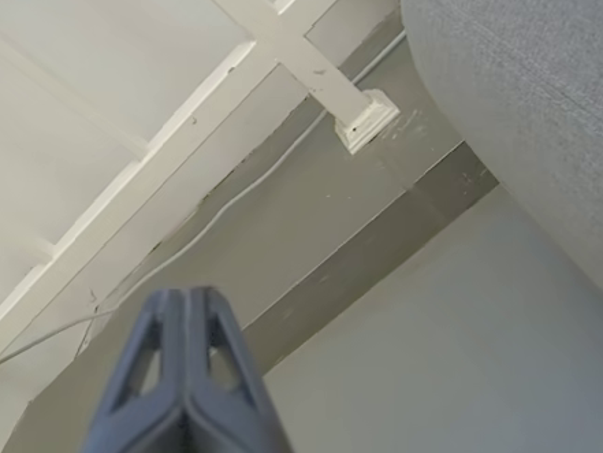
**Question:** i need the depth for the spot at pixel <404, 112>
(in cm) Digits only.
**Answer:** 81.5

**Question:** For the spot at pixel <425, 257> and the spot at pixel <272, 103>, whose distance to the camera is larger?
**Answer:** spot at pixel <272, 103>

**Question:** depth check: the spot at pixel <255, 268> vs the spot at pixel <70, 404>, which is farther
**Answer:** spot at pixel <70, 404>

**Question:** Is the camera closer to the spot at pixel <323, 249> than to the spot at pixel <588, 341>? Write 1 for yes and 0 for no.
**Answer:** 0

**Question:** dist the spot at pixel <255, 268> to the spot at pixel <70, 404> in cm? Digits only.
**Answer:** 40.9

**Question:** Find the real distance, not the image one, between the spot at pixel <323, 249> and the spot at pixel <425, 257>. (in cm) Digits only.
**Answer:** 10.8

